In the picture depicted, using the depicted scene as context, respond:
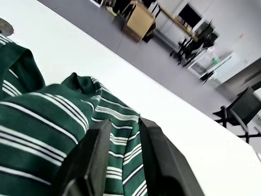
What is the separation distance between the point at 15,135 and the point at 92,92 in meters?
0.11

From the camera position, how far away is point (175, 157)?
0.06m

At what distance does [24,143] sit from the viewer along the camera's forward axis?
99 mm

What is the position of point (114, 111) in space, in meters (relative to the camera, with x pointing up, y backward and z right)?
(-0.005, -0.197, -0.023)

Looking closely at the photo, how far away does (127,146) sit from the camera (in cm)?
17.5

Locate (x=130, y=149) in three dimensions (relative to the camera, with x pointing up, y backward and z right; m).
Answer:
(-0.057, -0.173, 0.002)

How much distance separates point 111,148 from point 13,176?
9.8cm

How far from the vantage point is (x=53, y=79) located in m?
0.18

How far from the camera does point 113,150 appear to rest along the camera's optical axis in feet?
0.54

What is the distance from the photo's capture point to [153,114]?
28.5 cm

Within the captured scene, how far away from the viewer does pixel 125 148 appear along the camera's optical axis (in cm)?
17.3

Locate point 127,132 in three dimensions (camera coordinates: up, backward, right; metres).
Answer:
(-0.037, -0.185, -0.001)

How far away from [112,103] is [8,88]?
125 millimetres

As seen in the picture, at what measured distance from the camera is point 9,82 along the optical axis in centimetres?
13.3

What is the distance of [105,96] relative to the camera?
0.20 m
